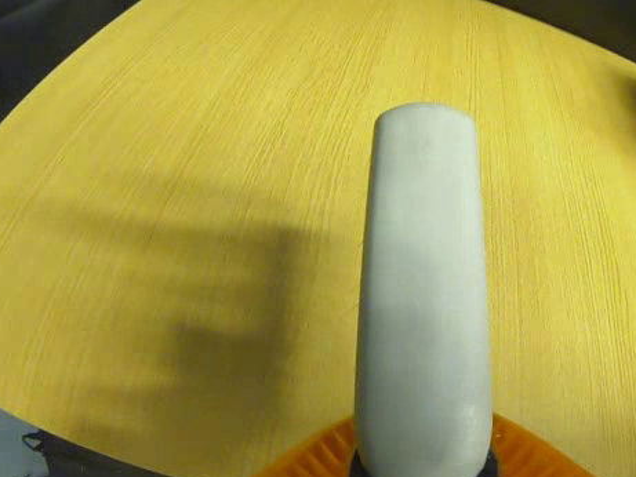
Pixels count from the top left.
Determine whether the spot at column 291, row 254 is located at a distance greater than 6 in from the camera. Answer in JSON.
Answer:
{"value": true}
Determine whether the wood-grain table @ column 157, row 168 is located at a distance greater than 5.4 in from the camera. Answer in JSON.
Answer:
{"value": true}
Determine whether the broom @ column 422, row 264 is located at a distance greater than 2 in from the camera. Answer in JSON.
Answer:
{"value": true}
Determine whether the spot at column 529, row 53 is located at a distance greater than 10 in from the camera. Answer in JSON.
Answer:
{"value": true}
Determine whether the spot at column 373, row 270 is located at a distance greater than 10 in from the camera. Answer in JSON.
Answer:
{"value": false}
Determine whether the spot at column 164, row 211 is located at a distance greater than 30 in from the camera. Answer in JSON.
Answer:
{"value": false}
